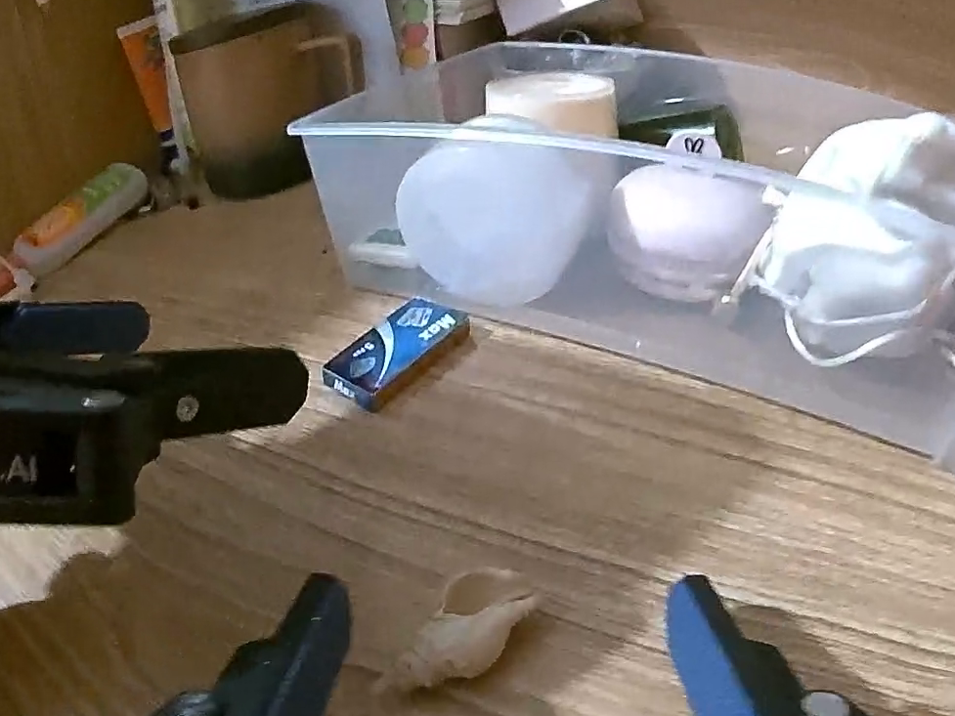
1. If the image were rotated 90 degrees clockwise, would the pale seashell be below or above the white cloth pouch?
above
2. Between saying the white cloth pouch is on the photo's right and saying it is on the photo's left, which is the mistake, the second or the first?
the second
3. With col = 1 - int(2 * x / width), which index would the pink round case seen at 684,223 get, column 1 or column 0?
column 0
